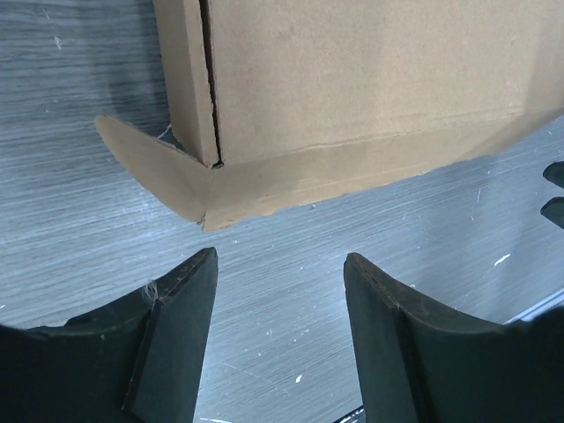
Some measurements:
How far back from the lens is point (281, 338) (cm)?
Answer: 29.5
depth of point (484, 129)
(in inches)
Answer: 8.1
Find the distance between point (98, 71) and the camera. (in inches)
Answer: 6.0
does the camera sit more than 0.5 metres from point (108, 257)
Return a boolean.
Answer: false
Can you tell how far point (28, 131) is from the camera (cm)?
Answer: 14.9
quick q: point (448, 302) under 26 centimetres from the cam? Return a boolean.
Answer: false
